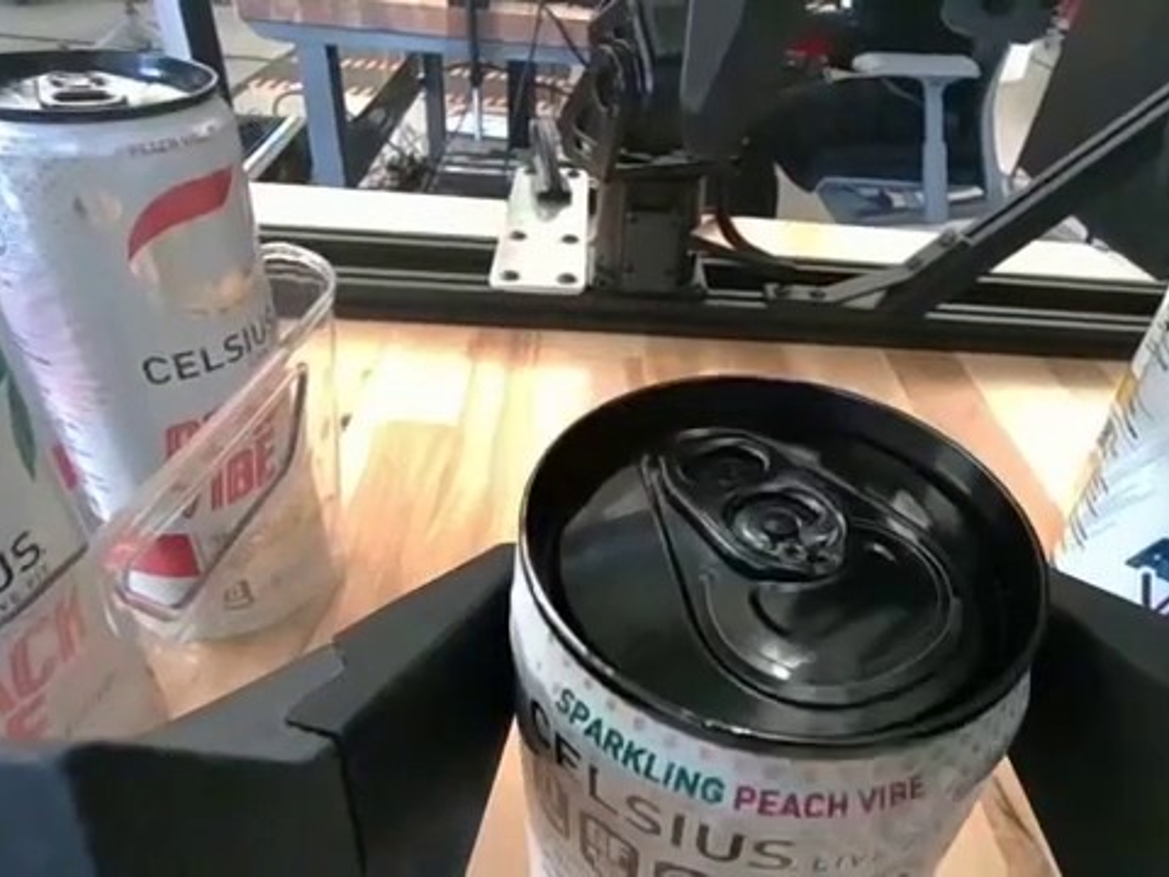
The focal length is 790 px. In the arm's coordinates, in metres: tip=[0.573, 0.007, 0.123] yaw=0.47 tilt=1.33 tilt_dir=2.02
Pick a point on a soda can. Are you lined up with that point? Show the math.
Soda can: at (778, 537)
Where the gripper would land, going straight down: (758, 583)
Error right in the image ≈ -0.001 m
Error up in the image ≈ -0.016 m (measured parallel to the ground, though from here the point appears above the landing spot)
Image right, in the arm's axes = (cos(yaw), sin(yaw)) = (cos(0.47), sin(0.47)) = (0.892, 0.453)
Image up, in the arm's axes = (-sin(yaw), cos(yaw)) = (-0.453, 0.892)
Move = error right * image right + error up * image up = -0.001 * (0.892, 0.453) + (-0.016) * (-0.453, 0.892) = (0.006, -0.015) m
Target = tip + move = (0.573, 0.007) + (0.006, -0.015) = (0.579, -0.008) m
Distance to move = sqrt(0.006^2 + (-0.015)^2) = 0.016 m
Lined up (within 0.02 m)? 0.016 < 0.02, so yes
